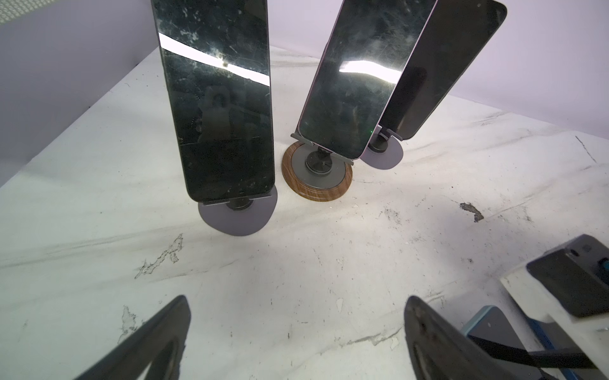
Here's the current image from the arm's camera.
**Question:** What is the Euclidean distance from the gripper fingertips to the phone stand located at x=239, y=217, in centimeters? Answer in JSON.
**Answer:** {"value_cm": 15.4}

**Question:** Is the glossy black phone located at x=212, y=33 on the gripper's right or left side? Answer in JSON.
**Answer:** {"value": "left"}

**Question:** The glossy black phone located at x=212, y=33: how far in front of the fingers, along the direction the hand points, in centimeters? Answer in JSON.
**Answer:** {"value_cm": 10.9}

